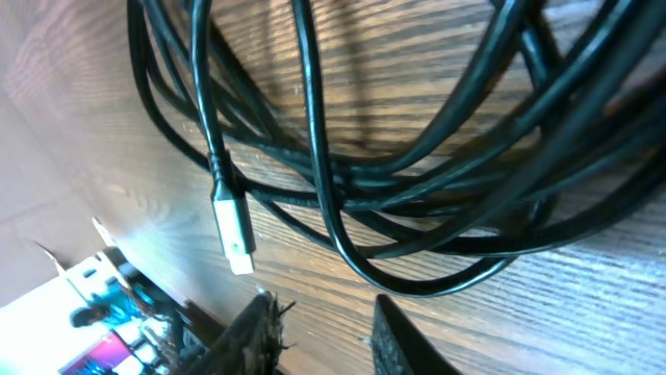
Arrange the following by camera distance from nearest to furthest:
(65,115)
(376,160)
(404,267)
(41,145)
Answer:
(376,160) → (404,267) → (65,115) → (41,145)

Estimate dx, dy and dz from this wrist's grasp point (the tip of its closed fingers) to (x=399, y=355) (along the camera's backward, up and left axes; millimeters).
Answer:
(32, 3, -13)

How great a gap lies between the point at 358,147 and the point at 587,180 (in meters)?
0.059

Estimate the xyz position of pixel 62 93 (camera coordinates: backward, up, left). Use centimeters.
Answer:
(-33.3, 9.3, 26.7)

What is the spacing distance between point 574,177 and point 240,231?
0.092 m

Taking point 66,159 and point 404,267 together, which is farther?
point 66,159

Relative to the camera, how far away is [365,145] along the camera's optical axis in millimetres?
104

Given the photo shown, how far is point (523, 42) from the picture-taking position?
2.46 inches

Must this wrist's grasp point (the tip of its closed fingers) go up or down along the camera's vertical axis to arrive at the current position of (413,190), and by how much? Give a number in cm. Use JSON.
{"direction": "up", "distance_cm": 3.4}

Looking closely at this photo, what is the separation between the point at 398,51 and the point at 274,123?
2.25 inches

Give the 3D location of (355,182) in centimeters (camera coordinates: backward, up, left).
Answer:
(-9.9, 0.1, -0.7)

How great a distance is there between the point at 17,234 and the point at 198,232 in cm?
69.0

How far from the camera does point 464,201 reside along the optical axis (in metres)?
0.085

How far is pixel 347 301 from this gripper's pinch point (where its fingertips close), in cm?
7.6

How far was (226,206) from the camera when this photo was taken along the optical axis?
0.109m

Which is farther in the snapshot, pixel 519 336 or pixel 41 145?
pixel 41 145

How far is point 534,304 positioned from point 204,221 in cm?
21.9

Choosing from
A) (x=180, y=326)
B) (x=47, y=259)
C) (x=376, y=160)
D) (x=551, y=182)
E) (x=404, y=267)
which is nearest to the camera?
(x=551, y=182)

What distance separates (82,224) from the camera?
0.782 meters

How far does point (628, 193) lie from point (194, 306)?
0.532 m

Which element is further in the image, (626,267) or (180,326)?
(180,326)

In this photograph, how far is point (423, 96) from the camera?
0.083 m

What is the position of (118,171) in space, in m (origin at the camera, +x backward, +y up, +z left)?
(-0.354, 0.015, 0.224)

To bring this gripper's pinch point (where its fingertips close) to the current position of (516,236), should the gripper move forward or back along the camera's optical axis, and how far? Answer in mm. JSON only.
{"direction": "back", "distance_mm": 18}

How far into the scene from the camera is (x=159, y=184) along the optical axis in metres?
0.278

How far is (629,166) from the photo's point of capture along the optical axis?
0.063 meters

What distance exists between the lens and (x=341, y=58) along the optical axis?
0.093 metres
